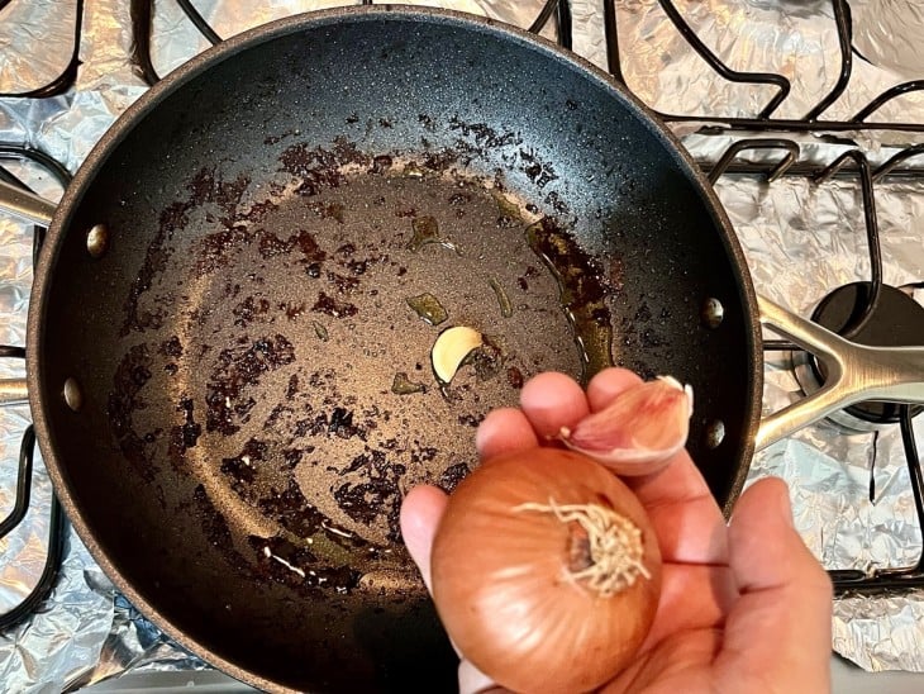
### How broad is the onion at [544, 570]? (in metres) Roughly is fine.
0.08 metres

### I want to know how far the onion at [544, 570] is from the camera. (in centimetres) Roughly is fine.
37 centimetres

